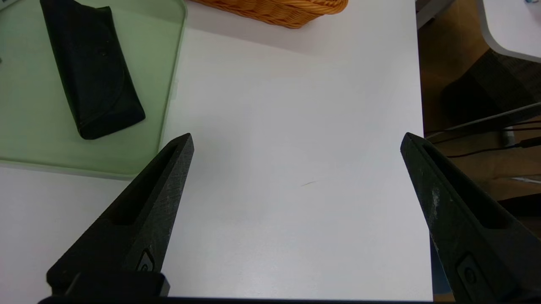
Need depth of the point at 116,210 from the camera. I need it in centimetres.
Around 7.7 centimetres.
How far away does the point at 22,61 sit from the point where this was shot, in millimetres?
Around 327 millimetres.
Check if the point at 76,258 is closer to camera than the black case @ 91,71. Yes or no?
Yes.
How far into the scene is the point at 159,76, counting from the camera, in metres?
Around 0.367 metres.
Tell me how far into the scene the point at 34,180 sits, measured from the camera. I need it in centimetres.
Around 30.4 centimetres.
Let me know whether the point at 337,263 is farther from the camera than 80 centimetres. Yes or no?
No.
